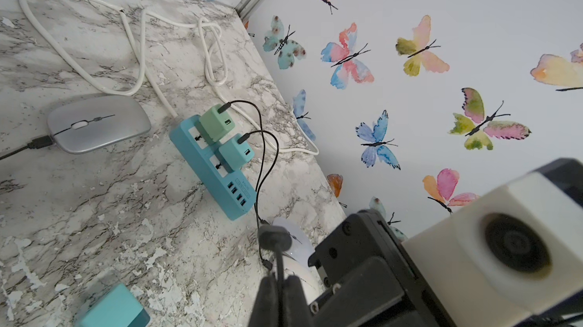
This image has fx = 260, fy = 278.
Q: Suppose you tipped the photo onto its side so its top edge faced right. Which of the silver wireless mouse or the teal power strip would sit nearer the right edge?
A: the silver wireless mouse
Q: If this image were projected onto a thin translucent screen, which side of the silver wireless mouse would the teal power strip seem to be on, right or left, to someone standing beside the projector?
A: right
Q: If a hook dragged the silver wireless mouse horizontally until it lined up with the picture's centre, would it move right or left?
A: right
